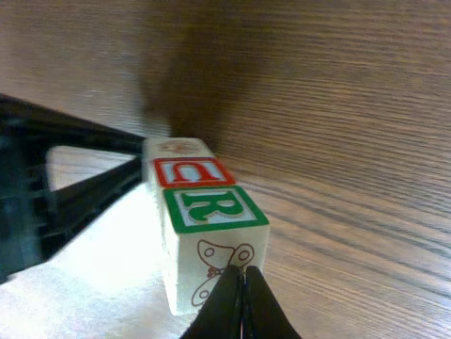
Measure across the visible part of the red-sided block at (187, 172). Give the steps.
Actual size: about 2.9 cm
Edges: (157, 173), (227, 171)
Apparent size = sqrt((227 - 157)^2 + (173 - 171)^2) = 70 px
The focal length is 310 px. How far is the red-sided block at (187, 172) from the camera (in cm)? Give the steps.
Depth = focal length * actual size / apparent size = 310 * 2.9 / 70 = 12.8 cm
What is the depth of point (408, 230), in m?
0.14
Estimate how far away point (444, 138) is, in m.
0.12
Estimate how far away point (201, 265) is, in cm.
9.6
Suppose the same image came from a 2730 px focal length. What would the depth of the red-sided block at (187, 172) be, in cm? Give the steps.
Depth = focal length * actual size / apparent size = 2730 * 2.9 / 70 = 113.1 cm
